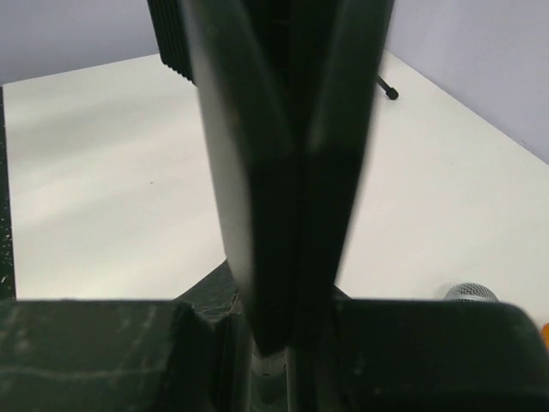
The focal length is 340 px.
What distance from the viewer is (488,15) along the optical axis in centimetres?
50.6

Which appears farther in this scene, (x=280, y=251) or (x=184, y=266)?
(x=184, y=266)

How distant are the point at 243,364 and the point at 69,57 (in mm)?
744

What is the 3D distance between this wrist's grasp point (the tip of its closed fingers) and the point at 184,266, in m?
0.240

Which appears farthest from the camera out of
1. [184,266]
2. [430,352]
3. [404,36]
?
[404,36]

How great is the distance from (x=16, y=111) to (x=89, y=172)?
7.80 inches

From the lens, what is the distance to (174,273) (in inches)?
14.10

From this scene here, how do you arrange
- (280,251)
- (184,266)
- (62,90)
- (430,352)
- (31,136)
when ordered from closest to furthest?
(430,352), (280,251), (184,266), (31,136), (62,90)

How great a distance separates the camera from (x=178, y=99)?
0.554 meters

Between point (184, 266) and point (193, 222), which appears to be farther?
point (193, 222)

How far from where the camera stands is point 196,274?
0.359 m

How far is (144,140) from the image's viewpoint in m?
0.487

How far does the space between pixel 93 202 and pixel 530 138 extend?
0.633 metres

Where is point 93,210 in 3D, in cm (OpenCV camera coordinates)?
(-22.2, 0.6, 40.4)

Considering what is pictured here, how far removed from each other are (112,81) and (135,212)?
30.1 centimetres

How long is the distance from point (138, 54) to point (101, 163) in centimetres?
34.9

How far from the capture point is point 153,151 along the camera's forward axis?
1.553 ft

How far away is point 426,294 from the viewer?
35.6 cm

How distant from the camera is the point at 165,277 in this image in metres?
0.355

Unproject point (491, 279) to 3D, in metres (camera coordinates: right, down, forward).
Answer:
(0.241, 0.082, 0.371)

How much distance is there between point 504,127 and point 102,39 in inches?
29.04

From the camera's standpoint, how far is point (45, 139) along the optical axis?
1.573 ft

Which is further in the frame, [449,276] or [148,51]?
[148,51]

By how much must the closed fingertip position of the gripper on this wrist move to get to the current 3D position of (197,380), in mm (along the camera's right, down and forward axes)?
(-8, 7, -101)

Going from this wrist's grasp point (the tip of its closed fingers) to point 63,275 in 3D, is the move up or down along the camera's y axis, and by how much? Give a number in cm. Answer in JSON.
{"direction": "down", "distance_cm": 5.6}

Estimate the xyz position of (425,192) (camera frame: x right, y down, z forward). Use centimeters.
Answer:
(20.1, -1.7, 44.9)

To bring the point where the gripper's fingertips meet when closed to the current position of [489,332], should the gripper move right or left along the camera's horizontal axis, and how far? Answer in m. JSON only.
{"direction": "right", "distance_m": 0.023}
